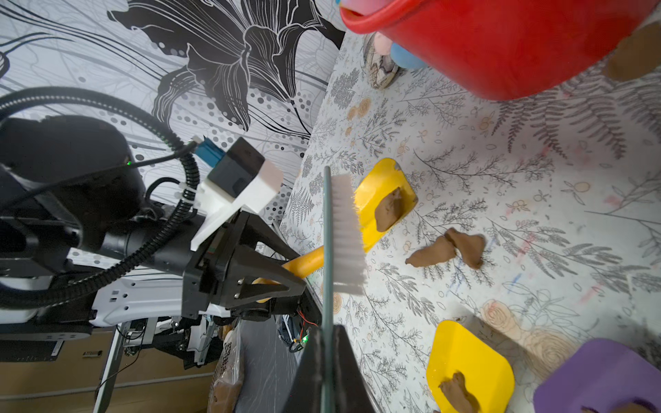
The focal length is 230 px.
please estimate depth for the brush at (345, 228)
about 12.1 centimetres

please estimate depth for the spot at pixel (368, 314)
about 34.5 centimetres

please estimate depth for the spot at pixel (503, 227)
about 22.6 centimetres

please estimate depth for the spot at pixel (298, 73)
about 65.9 centimetres

